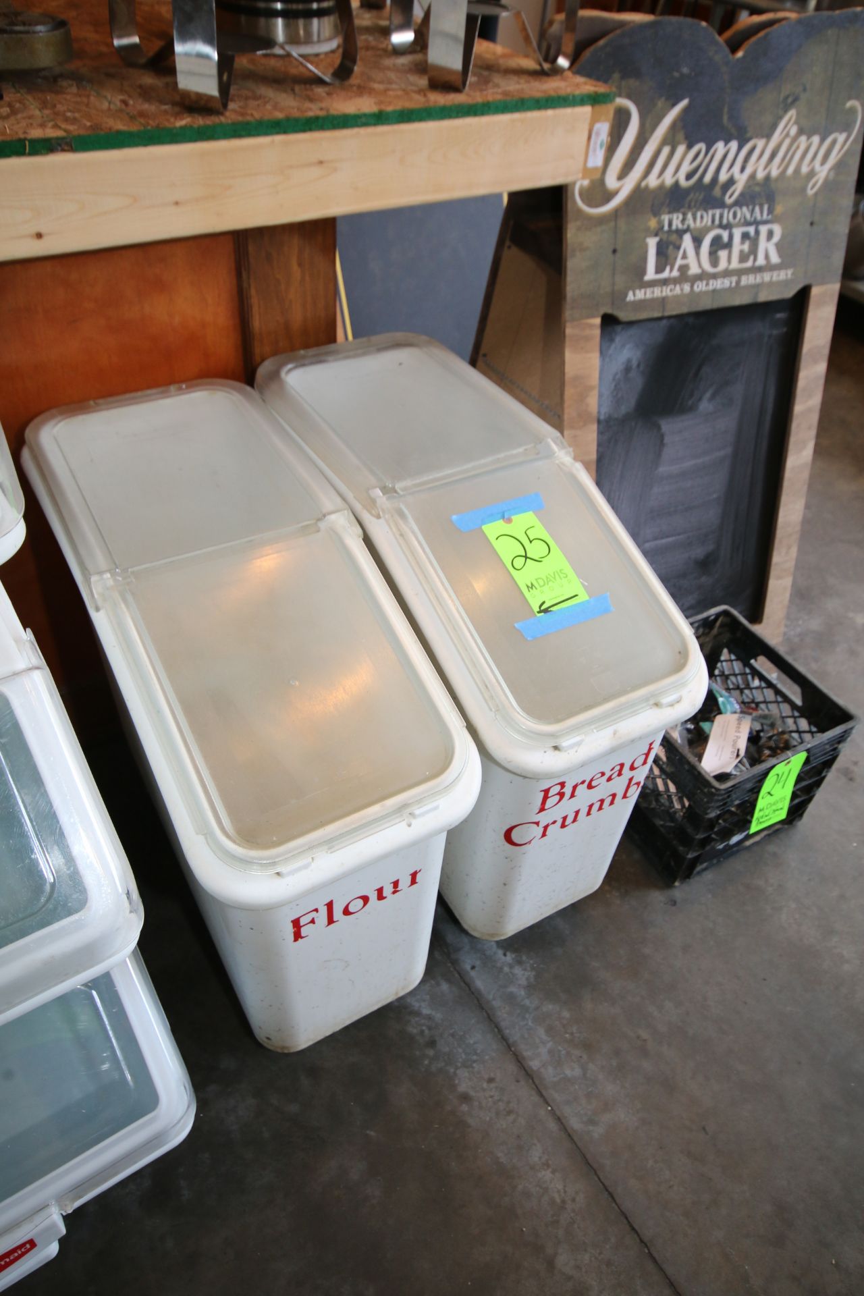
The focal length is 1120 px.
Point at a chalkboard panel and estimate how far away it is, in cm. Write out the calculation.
Position in the image: (698, 442)
Edges: (696, 613), (701, 312)
Size in the image = sqrt((701 - 696)**2 + (613 - 312)**2) = 301 px
True size ~ 47.2 cm
Distance from the camera = focal length * true size / size in the image = 1120 * 47.2 / 301 = 175.6 cm
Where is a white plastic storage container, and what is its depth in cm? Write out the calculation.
Position in the image: (266, 694)
Edges: (146, 398), (385, 1000)
Size in the image = sqrt((385 - 146)**2 + (1000 - 398)**2) = 648 px
True size ~ 69.1 cm
Distance from the camera = focal length * true size / size in the image = 1120 * 69.1 / 648 = 119.4 cm
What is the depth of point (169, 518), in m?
1.260
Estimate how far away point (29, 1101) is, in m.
1.126
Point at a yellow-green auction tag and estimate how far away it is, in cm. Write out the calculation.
Position in the image: (535, 563)
Edges: (501, 521), (569, 604)
Size in the image = sqrt((569 - 501)**2 + (604 - 521)**2) = 107 px
True size ~ 12.4 cm
Distance from the camera = focal length * true size / size in the image = 1120 * 12.4 / 107 = 129.8 cm
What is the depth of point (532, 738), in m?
1.207
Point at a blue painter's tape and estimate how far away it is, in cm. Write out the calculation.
Position in the image: (497, 512)
Edges: (452, 521), (542, 499)
Size in the image = sqrt((542 - 452)**2 + (521 - 499)**2) = 93 px
True size ~ 10.8 cm
Distance from the camera = focal length * true size / size in the image = 1120 * 10.8 / 93 = 130.1 cm
